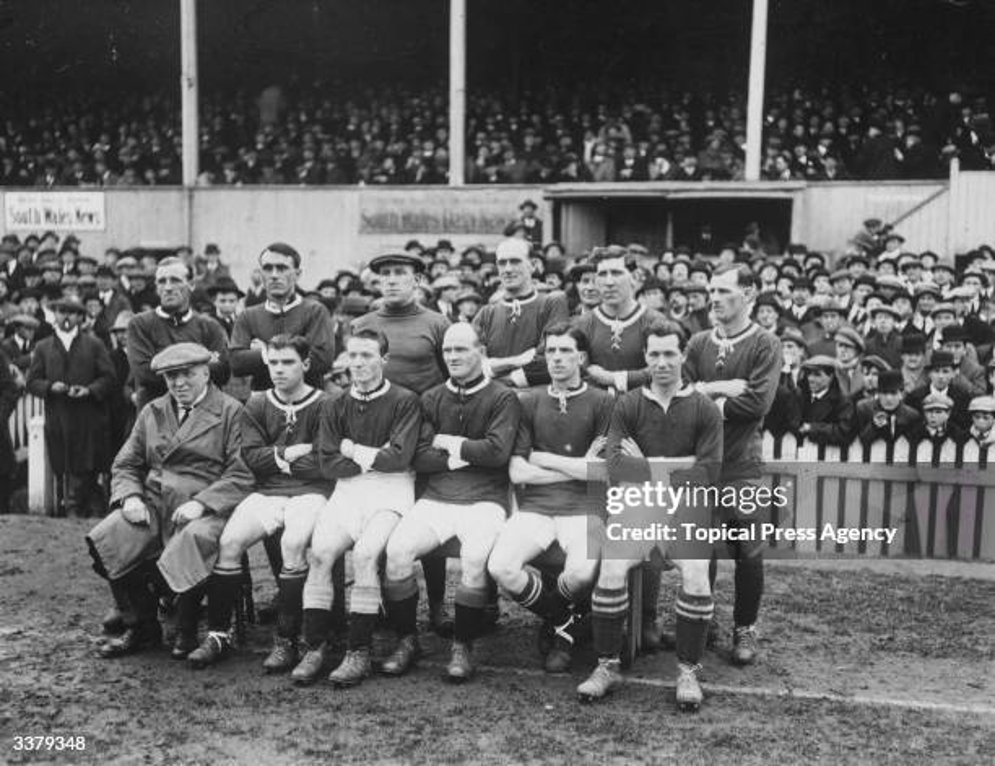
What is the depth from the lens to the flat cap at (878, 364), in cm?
833.6
